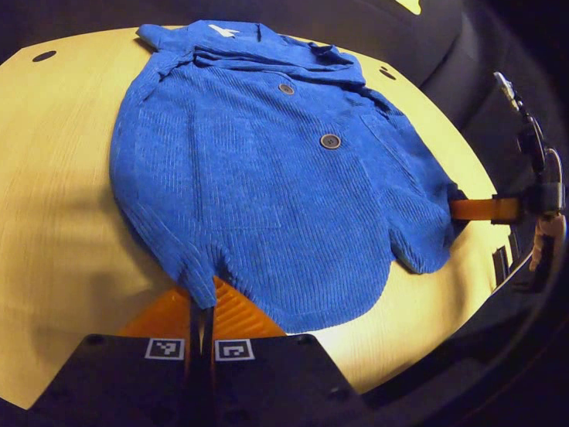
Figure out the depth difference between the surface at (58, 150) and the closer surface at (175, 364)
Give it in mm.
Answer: 93 millimetres
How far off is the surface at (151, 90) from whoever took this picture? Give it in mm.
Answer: 205 millimetres
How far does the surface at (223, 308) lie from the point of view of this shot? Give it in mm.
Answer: 110 millimetres
